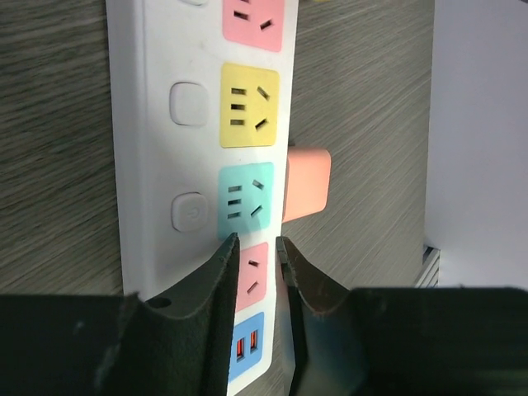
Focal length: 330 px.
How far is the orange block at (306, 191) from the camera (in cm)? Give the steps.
Actual span ≈ 4.0 cm
Opposite edges: (305, 216), (310, 148)
Span in the image = √((310 − 305)² + (216 − 148)²) = 68 px
Depth = focal length × actual span ÷ span in the image = 330 × 4.0 ÷ 68 = 19.4 cm
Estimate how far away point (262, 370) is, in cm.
19.2
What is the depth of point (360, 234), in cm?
31.6
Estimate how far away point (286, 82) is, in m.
0.15
